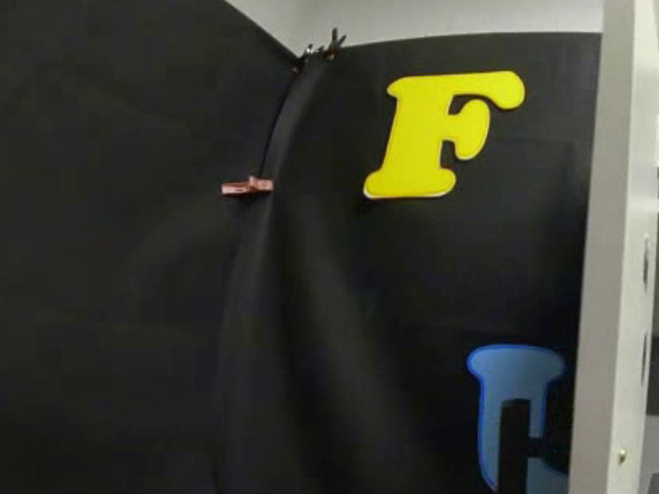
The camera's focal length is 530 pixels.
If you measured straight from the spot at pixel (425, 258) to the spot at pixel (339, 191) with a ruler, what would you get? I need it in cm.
26.7
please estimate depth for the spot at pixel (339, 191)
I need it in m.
1.099
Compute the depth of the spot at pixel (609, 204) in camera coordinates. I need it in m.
0.173
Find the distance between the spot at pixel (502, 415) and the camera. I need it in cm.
79.2
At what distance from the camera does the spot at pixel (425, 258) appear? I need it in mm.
953
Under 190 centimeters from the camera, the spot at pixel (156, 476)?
yes
